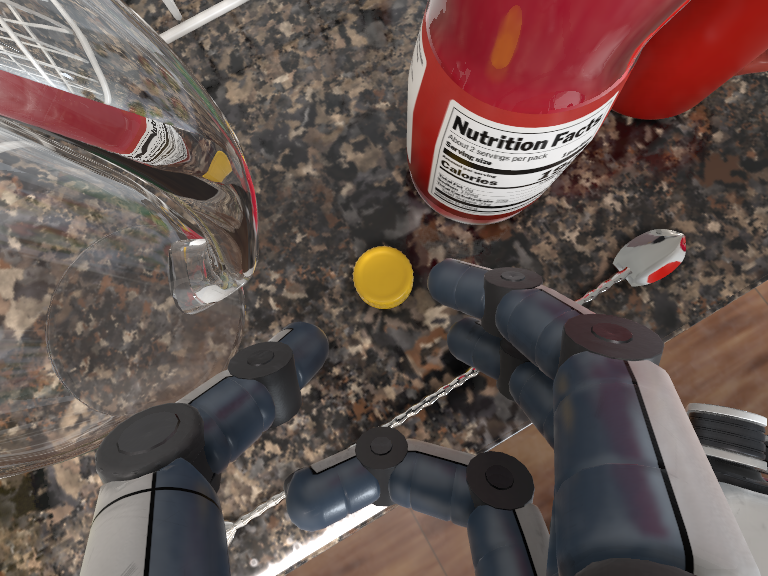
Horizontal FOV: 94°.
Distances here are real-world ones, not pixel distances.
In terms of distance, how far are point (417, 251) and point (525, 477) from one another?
12.6 cm

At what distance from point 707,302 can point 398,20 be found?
0.237m

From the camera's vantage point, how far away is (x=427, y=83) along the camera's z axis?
0.405ft

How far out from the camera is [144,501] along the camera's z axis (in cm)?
6.7

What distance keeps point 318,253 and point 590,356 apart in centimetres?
15.6

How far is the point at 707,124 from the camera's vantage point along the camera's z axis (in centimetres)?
20.1

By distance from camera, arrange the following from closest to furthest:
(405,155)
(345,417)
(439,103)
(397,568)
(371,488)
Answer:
(371,488) < (439,103) < (345,417) < (405,155) < (397,568)

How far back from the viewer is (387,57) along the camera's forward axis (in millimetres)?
218

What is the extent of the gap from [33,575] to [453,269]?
0.844 ft

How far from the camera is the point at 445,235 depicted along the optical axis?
19.8cm

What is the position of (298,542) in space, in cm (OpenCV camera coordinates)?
(-4.2, 12.5, 17.7)

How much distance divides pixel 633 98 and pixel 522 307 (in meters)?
0.173

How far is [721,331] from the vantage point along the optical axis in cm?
104.8

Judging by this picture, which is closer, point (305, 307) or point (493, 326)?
point (493, 326)

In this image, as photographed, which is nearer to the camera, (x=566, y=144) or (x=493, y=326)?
(x=493, y=326)

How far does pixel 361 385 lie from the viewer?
7.38 inches

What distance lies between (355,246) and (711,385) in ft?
4.248

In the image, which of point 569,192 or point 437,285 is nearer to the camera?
point 437,285

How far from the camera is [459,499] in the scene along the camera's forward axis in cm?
9.4

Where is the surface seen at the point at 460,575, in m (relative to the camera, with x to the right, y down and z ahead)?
(0.208, 0.783, 0.979)

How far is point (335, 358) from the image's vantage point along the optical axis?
0.625 feet

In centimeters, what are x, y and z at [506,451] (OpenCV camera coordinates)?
(34.9, 46.6, 102.4)

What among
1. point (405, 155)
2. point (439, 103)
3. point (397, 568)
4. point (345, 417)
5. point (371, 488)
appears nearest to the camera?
point (371, 488)
